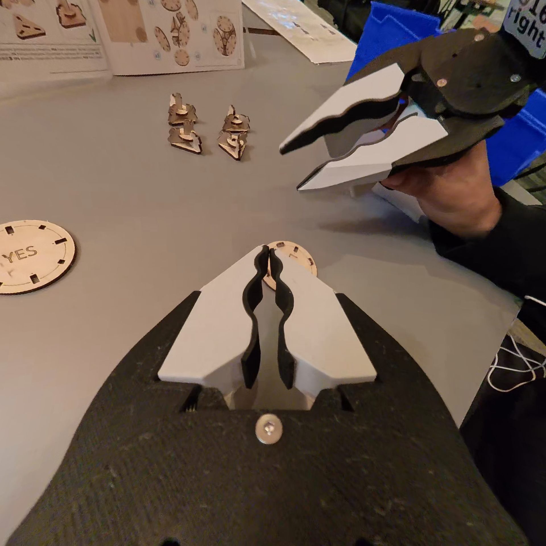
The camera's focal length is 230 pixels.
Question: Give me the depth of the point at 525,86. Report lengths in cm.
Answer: 14 centimetres

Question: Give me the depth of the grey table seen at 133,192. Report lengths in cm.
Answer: 19 centimetres

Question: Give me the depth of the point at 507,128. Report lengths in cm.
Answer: 26 centimetres

